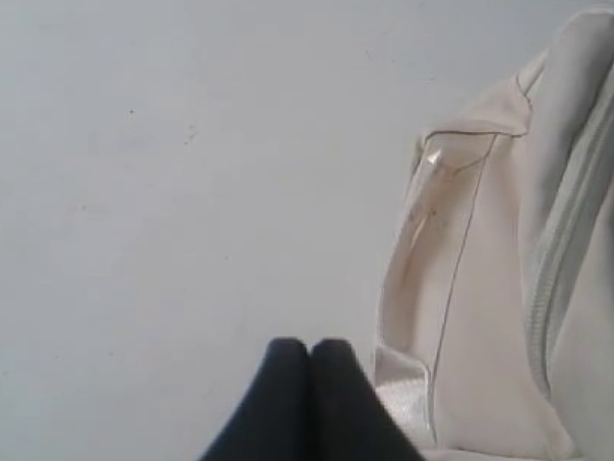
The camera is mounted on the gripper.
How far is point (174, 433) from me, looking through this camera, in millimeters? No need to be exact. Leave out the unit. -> 349
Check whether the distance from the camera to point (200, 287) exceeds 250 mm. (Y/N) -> Y
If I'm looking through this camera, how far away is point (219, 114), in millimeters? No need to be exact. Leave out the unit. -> 544
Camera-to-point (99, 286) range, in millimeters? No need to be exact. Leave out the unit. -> 418
